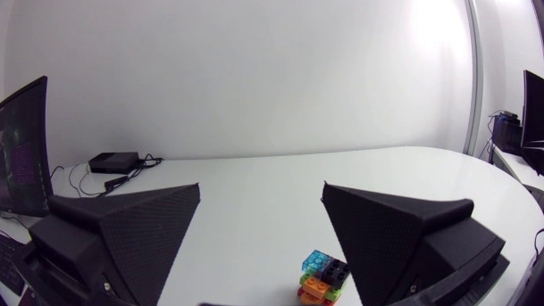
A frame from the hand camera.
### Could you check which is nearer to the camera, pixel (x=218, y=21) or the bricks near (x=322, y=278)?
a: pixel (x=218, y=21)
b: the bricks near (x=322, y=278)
b

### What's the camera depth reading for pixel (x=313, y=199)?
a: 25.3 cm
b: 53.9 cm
b

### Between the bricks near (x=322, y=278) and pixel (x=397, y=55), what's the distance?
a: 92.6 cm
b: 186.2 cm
a

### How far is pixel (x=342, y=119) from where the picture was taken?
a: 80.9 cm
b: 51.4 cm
a

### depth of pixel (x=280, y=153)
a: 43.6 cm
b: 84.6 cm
b

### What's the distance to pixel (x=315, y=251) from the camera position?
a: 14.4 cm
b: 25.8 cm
b

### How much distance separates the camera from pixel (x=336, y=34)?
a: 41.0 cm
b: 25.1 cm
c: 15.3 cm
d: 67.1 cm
d

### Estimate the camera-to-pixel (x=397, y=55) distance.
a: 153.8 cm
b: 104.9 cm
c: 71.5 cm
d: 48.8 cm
c

